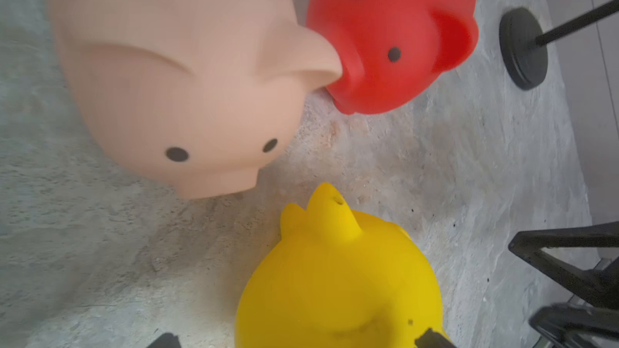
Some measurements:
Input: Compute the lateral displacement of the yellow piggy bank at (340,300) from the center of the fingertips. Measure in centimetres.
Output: Right: 1.5 cm
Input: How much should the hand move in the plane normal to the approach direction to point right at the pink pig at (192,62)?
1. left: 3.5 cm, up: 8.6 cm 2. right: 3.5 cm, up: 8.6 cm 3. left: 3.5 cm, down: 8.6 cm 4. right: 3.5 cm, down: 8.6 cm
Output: 1. left: 3.5 cm, up: 8.6 cm
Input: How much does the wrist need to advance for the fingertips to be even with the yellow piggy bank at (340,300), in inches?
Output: 0.6 in
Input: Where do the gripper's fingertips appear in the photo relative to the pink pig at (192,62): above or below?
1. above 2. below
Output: 2. below
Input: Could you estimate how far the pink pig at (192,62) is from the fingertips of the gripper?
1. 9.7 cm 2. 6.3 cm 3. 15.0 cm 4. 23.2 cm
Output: 1. 9.7 cm
